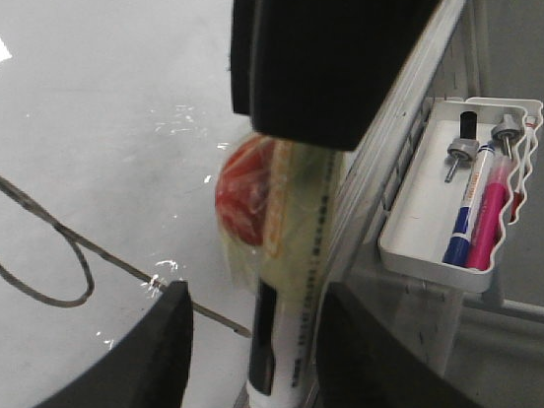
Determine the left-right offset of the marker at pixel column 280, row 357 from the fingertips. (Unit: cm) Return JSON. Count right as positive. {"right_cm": 0.6}
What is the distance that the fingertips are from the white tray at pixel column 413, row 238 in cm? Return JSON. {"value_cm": 33.5}
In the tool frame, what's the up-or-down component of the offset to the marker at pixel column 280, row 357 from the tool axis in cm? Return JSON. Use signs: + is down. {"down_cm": 0.9}
